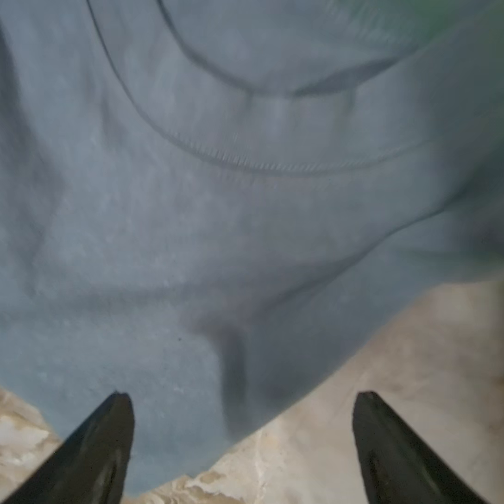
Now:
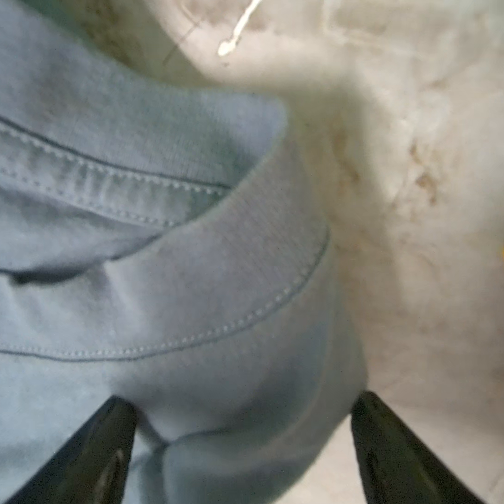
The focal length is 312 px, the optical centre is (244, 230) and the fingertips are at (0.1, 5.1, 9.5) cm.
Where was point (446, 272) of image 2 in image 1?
[481, 304]
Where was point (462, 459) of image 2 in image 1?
[458, 440]
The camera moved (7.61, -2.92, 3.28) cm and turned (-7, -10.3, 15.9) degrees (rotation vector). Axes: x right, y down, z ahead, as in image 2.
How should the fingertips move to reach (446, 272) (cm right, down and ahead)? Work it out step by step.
Same point in image 1: (481, 304)
Lens distortion: small
Without the rotation = (481, 304) rotated by (7, 10.3, -15.9) degrees = (590, 187)
Parallax in x = 590 − 446 = 144 px
Pixels from centre = 590 − 244 = 346 px
Depth = (focal length × move right − pixels from centre × move ahead) / parallax = (312 × 7.61 − 346 × 3.28) / 144 = (2374.32 − 1134.88) / 144 = 1239.44 / 144 = 8.6 cm
Right of the camera = (x − centre x) × depth / focal length = (446 − 244) × 8.6 / 312 = 5.6 cm
Down from the camera = (y − centre y) × depth / focal length = (272 − 230) × 8.6 / 312 = 1.2 cm
From the fingertips = (right, down, depth) − fingertips = (5.6, 1.2, 8.6) − (0.1, 5.1, 9.5) = (5.5, -3.9, -0.9) cm
Between the fingers? no
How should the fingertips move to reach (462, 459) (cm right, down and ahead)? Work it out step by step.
Same point in image 1: (458, 440)
Lens distortion: small
Without the rotation = (458, 440) rotated by (7, 10.3, -15.9) degrees = (587, 340)
Parallax in x = 587 − 462 = 125 px
Pixels from centre = 587 − 244 = 343 px
Depth = (focal length × move right − pixels from centre × move ahead) / parallax = (312 × 7.61 − 343 × 3.28) / 125 = (2374.32 − 1125.04) / 125 = 1249.28 / 125 = 10.0 cm
Right of the camera ≈ 7.0 cm
Down from the camera ≈ 6.9 cm
From the fingertips = (right, down, depth) − fingertips = (7.0, 6.9, 10.0) − (0.1, 5.1, 9.5) = (6.9, 1.8, 0.5) cm
Between the fingers? no
